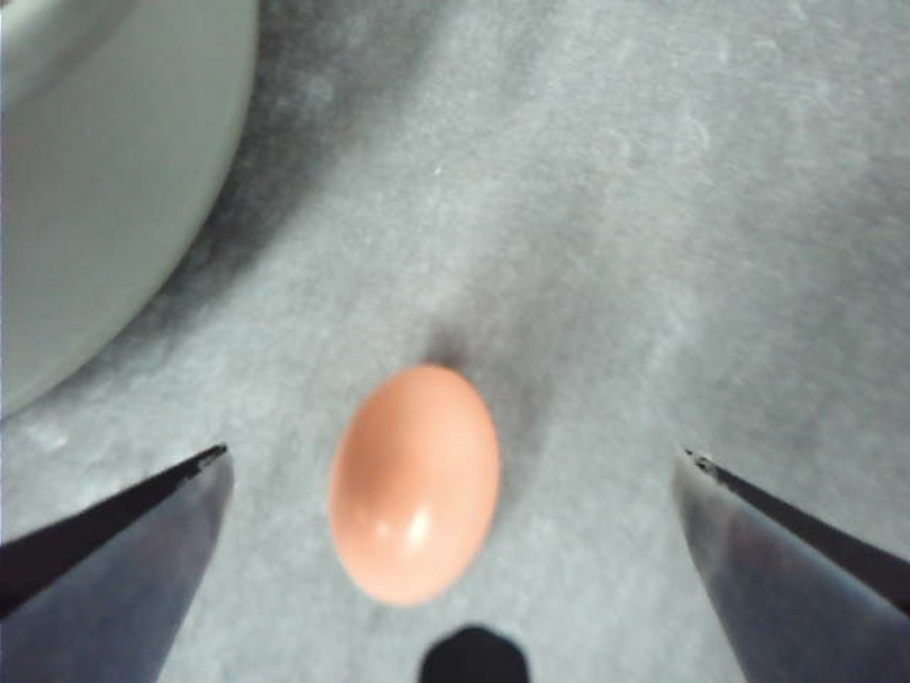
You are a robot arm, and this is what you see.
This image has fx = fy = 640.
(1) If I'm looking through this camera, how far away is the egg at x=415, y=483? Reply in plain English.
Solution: The z-distance from the camera to the egg at x=415, y=483 is 15.0 centimetres.
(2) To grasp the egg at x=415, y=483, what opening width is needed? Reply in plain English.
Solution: The egg at x=415, y=483 is approximately 4.2 centimetres in width.
